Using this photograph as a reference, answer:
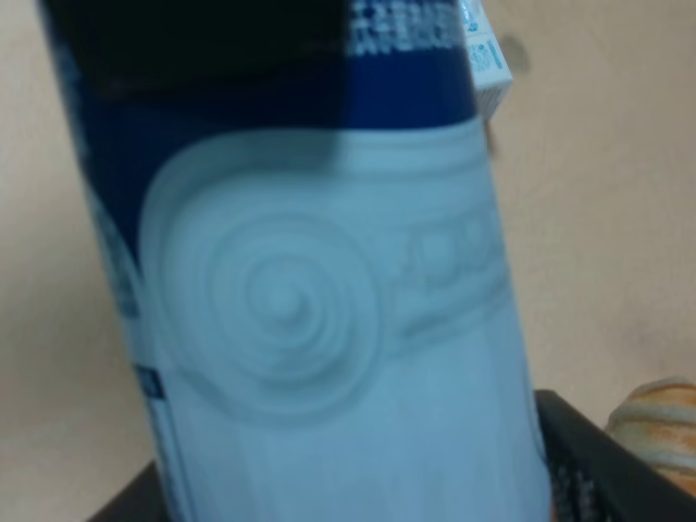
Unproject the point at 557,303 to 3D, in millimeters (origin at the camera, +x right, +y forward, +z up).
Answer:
(103, 321, -19)

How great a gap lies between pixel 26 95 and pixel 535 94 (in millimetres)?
259

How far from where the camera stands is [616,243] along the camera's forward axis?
33.6 cm

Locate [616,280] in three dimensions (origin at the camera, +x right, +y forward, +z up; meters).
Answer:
(0.135, 0.329, -0.007)

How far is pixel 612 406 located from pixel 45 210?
10.88 inches

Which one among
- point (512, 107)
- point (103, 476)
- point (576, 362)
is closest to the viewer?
point (103, 476)

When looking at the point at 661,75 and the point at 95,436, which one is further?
the point at 661,75

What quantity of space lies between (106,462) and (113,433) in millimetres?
12

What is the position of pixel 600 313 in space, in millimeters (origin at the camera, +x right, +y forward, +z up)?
(125, 322, -24)

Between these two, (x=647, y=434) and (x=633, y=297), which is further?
(x=633, y=297)

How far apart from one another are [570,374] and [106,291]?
0.217 meters

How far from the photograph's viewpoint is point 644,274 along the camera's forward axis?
1.092 feet

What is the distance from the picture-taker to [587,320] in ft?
1.051

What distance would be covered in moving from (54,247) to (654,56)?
1.101 feet

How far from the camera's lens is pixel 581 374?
1.021 ft

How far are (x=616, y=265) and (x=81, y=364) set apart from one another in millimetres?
258

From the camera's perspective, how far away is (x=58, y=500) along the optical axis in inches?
10.45

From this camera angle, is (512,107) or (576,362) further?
(512,107)

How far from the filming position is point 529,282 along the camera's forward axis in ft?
1.057

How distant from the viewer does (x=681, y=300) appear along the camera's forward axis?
1.088 feet

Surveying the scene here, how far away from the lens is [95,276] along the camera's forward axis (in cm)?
29.5

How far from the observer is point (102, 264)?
0.294 m

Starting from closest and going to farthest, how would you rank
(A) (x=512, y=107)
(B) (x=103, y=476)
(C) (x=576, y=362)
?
(B) (x=103, y=476) < (C) (x=576, y=362) < (A) (x=512, y=107)
